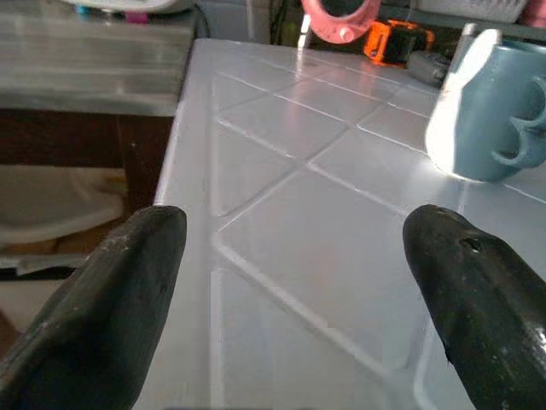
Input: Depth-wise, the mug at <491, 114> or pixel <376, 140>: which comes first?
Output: The mug at <491, 114>
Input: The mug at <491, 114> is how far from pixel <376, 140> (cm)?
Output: ~10 cm
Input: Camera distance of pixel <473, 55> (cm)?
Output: ~23 cm
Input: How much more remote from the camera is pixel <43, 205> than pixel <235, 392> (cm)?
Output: ~73 cm
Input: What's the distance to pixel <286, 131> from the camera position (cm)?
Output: ~31 cm
